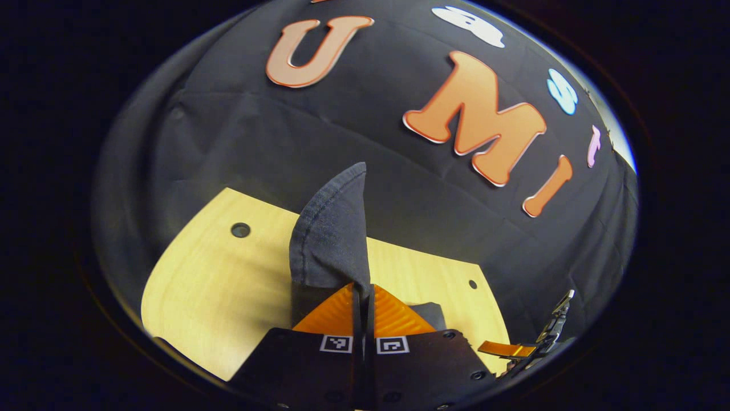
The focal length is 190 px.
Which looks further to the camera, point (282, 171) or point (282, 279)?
point (282, 171)

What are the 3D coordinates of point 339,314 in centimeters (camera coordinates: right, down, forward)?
(-1.5, 6.9, 8.9)

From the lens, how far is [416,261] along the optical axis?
583 millimetres

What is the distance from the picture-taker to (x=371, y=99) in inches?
13.76

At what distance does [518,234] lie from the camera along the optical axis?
56.1cm

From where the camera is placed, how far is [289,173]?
0.48m

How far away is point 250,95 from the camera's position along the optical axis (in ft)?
1.10

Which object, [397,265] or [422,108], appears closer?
[422,108]

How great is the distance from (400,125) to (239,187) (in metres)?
0.54

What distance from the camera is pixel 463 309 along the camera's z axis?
44.4 cm

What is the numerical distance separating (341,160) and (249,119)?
0.31m

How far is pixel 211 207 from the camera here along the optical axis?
381mm

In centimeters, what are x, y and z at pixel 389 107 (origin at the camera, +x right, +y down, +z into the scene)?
(5.6, -26.7, 35.9)

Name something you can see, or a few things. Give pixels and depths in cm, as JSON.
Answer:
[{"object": "jeans", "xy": [333, 240], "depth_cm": 12.9}, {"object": "table", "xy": [227, 285], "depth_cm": 25.8}]

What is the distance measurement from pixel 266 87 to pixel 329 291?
0.53m

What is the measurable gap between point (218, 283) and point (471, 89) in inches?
29.29

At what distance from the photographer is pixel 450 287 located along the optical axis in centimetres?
52.2

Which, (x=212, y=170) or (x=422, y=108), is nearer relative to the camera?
(x=422, y=108)
